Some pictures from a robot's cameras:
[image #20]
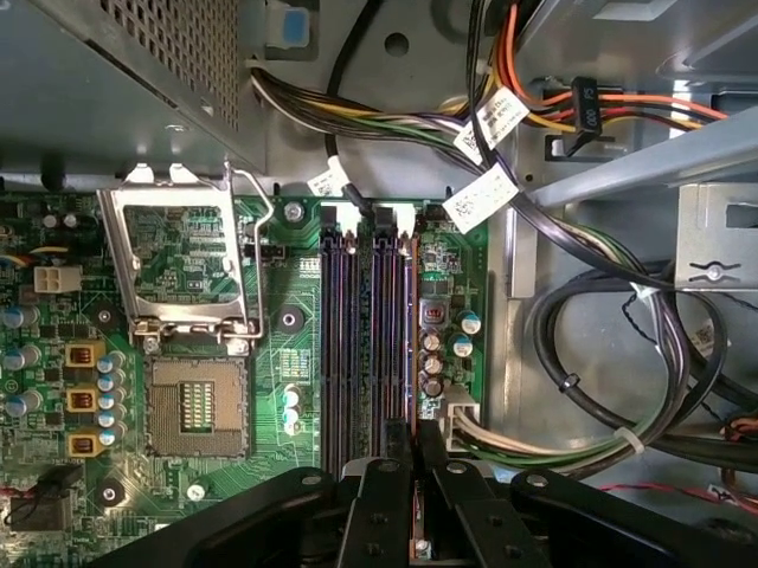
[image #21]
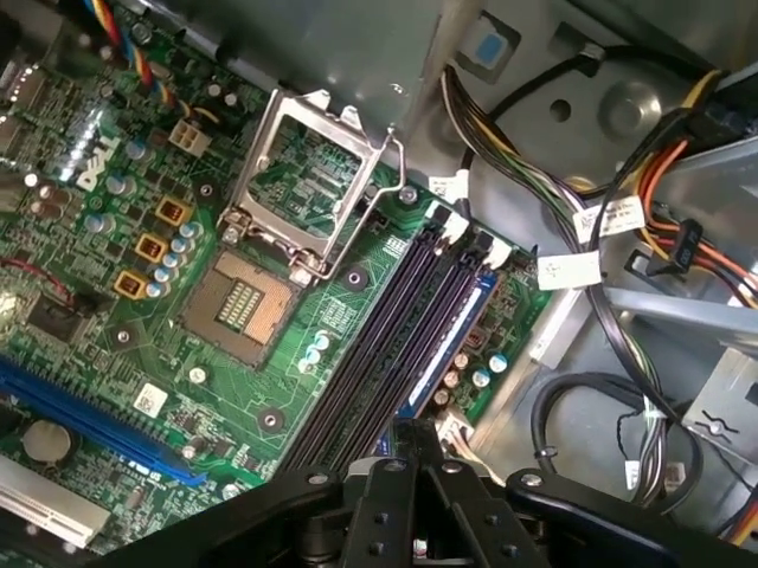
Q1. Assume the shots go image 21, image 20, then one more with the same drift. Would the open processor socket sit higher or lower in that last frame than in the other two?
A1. Lower

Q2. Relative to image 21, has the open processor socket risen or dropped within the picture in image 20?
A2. Dropped

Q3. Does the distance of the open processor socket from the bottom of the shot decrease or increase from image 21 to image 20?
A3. Decrease

